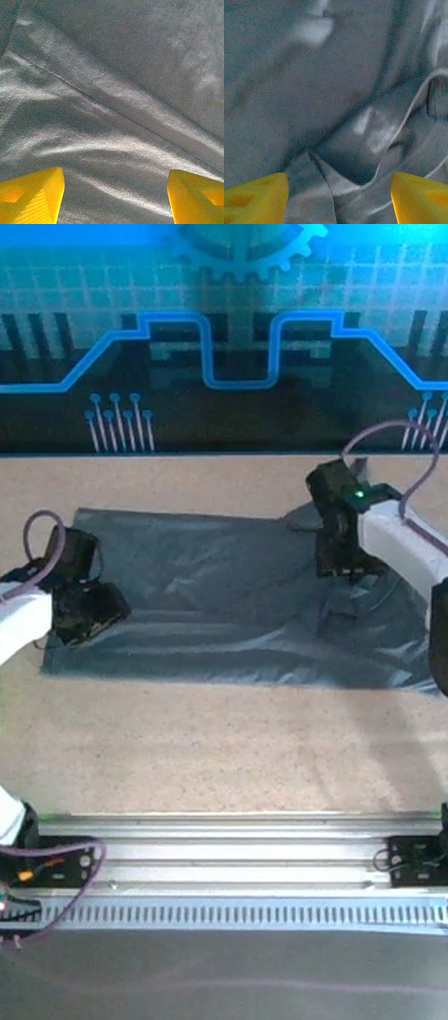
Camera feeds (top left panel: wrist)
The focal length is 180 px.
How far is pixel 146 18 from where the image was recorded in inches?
5.28

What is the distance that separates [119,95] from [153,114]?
0.110ft

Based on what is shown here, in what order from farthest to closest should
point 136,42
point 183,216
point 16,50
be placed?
point 136,42
point 16,50
point 183,216

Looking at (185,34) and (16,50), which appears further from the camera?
(185,34)

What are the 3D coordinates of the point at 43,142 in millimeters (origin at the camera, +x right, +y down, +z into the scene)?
(-48, 22, 128)

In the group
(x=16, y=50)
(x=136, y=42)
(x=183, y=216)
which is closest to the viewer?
(x=183, y=216)

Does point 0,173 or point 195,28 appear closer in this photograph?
point 0,173

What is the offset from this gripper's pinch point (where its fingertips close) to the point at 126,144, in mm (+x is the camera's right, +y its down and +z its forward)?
(10, -8, 53)

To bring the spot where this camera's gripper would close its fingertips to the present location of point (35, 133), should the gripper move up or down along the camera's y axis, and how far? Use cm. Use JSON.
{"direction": "up", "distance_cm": 1.9}

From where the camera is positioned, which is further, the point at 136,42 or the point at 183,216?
the point at 136,42

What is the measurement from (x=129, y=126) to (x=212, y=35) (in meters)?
0.11

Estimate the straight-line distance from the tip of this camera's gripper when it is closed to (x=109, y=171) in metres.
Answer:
0.05

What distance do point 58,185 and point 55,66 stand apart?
7.6cm

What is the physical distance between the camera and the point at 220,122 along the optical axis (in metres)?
0.17

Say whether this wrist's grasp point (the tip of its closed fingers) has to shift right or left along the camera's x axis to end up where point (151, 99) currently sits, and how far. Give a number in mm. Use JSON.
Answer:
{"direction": "right", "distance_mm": 30}

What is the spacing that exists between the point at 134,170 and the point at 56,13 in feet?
0.43

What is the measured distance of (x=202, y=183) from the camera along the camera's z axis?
7.3 centimetres

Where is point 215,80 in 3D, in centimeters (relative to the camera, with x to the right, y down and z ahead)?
(9.3, -2.8, 16.1)

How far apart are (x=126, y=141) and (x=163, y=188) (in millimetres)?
61

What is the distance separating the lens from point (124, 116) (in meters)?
0.14

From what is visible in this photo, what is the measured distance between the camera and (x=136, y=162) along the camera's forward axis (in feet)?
0.50

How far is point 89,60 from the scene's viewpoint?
127 millimetres

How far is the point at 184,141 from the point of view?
6.37 inches

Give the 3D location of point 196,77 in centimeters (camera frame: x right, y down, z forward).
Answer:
(7.2, -2.9, 15.5)

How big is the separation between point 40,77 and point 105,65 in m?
0.05

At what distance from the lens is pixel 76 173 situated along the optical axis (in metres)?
0.14

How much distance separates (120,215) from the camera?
15.5cm
